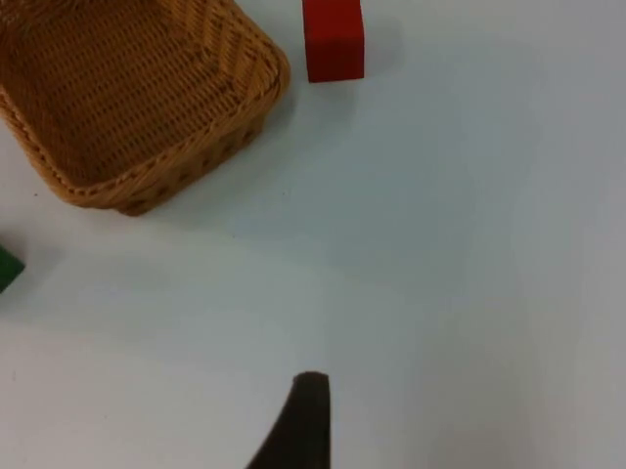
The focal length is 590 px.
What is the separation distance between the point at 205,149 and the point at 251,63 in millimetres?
84

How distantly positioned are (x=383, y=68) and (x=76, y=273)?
306 mm

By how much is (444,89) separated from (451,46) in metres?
0.05

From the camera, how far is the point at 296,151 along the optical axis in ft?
1.60

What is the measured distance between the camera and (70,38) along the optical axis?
0.55 m

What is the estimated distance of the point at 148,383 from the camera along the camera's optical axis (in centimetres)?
41.0

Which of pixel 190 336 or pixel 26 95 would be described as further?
pixel 26 95

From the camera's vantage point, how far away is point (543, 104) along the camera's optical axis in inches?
19.45

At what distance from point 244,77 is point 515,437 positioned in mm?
338

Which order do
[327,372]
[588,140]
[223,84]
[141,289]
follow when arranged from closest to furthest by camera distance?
[327,372] < [141,289] < [588,140] < [223,84]

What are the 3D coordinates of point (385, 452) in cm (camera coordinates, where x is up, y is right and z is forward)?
(-12.8, 4.7, 37.8)

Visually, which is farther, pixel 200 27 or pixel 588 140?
pixel 200 27

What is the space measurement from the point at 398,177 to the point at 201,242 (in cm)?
16.2

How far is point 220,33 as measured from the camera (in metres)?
0.49

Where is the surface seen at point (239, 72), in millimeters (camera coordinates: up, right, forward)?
(148, -60, 496)

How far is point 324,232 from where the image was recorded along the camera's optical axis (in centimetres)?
45.3

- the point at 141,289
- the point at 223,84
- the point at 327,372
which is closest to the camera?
the point at 327,372

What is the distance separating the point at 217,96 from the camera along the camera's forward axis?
508 millimetres

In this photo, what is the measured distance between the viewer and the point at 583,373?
0.39 m

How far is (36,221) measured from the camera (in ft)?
1.56

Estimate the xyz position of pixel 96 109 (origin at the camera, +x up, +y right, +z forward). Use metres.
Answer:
(0.120, -0.182, 0.509)

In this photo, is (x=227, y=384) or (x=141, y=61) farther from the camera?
(x=141, y=61)

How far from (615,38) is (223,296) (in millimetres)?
403
